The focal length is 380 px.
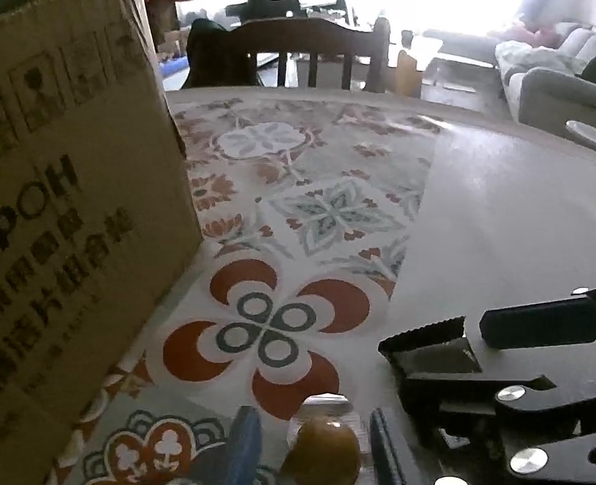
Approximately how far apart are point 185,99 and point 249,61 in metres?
0.232

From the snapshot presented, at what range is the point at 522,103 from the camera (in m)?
1.359

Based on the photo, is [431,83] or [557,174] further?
[431,83]

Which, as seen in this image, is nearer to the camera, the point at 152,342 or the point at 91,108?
the point at 91,108

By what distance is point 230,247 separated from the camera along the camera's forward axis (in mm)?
210

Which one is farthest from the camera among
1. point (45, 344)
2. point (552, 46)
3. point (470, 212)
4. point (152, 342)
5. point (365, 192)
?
point (552, 46)

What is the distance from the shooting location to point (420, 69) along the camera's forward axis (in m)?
1.687

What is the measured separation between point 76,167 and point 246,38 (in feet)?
1.897

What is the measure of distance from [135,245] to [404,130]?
255 mm

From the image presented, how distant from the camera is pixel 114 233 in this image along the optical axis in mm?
141

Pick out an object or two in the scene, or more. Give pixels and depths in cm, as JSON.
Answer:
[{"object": "large brown cardboard box", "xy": [1, 272], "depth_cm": 9.2}, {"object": "wrapped round sweet", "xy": [323, 460], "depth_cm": 10.4}, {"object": "patterned tablecloth", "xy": [301, 211], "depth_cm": 23.1}, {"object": "dark wooden chair", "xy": [314, 48], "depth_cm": 55.3}]

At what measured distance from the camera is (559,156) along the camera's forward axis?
0.293 meters

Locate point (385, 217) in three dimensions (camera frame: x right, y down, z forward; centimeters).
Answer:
(5.1, -1.6, 22.0)

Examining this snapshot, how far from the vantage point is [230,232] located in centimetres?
22.1

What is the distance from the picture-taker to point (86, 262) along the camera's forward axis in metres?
0.128

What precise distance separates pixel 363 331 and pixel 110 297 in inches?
4.34

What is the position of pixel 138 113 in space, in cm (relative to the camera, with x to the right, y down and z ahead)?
(-6.4, -5.5, 13.8)

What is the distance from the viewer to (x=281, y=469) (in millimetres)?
114
